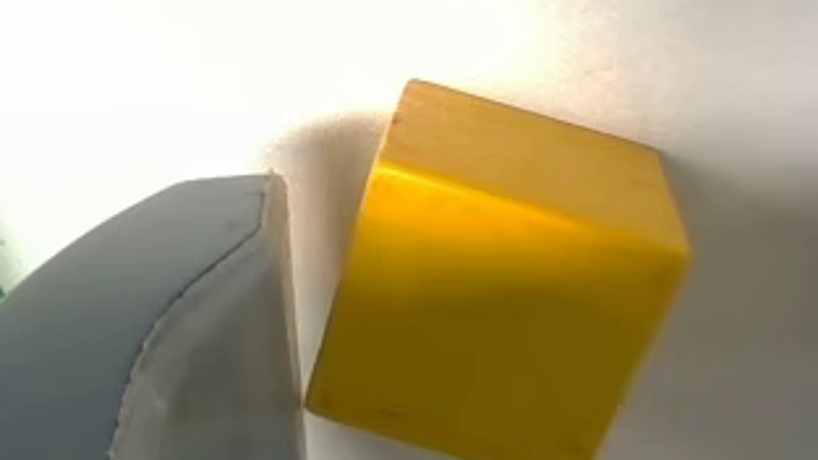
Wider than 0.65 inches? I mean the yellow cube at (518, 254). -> yep
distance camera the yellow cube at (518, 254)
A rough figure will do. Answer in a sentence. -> I'd say 5 inches.
